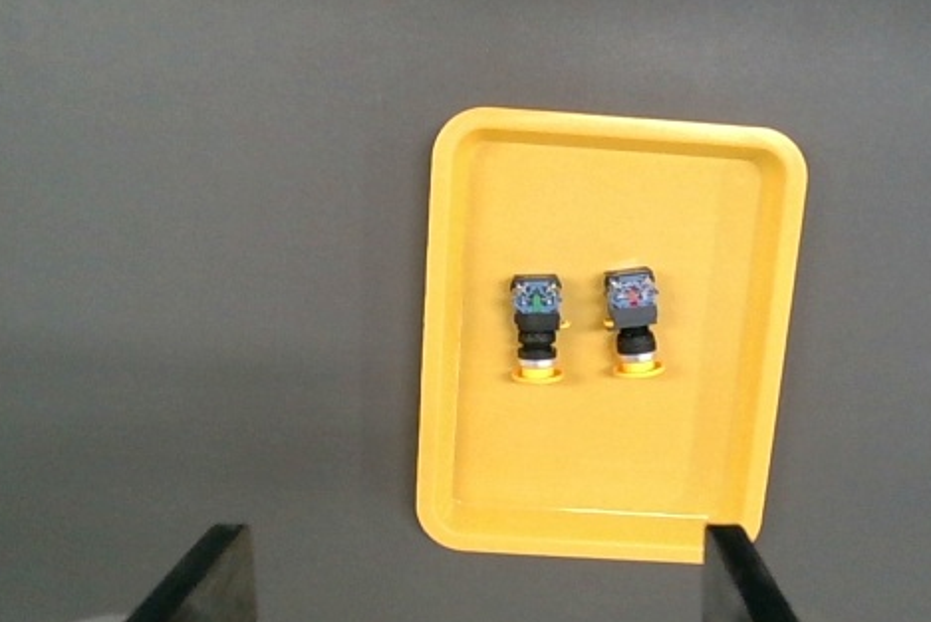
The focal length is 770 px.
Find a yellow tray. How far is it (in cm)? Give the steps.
Position in the image: (594, 466)
Endpoints: (591, 555), (623, 119)
Span in pixels = sqrt((623 - 591)^2 + (555 - 119)^2) = 437 px
Physical span ≈ 33.2 cm
Depth = focal length * physical span / span in pixels = 770 * 33.2 / 437 = 58.5 cm
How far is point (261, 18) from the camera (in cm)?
55.0
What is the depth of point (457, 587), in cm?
62.9
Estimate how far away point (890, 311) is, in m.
0.588
